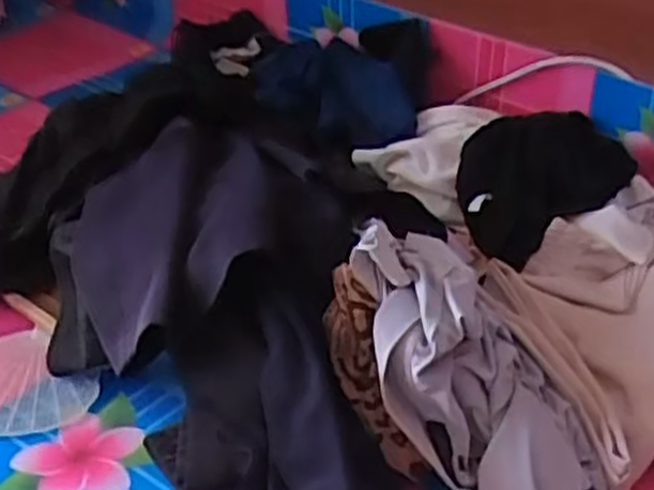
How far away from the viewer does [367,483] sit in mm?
613

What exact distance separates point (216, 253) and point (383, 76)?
0.52 meters

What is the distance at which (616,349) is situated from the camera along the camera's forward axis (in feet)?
2.46

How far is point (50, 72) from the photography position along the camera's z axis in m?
1.55

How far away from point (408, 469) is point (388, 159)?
426 millimetres

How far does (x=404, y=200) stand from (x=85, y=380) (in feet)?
1.10

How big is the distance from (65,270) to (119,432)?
0.16 meters

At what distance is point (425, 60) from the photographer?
3.881 feet

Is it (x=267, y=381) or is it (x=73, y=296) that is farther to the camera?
(x=73, y=296)

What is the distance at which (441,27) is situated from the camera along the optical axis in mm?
1118

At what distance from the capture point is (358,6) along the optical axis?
122.6 centimetres

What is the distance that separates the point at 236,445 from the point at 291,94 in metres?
0.60

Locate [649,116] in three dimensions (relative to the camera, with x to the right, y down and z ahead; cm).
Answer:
(37.4, -15.1, 92.8)

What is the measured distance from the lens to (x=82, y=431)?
76.1cm

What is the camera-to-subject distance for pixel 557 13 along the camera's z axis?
3.205 feet

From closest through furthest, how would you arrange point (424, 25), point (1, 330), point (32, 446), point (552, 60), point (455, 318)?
point (455, 318), point (32, 446), point (1, 330), point (552, 60), point (424, 25)

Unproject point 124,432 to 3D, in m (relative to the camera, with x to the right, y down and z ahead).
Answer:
(-0.174, 0.165, 0.756)

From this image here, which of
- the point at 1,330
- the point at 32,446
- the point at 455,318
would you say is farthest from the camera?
the point at 1,330

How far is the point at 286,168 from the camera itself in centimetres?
77.4

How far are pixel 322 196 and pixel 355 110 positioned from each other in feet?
1.29

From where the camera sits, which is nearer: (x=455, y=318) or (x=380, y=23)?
(x=455, y=318)

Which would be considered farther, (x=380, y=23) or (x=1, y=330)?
(x=380, y=23)

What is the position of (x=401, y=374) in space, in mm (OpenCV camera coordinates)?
(57, 98, 625)
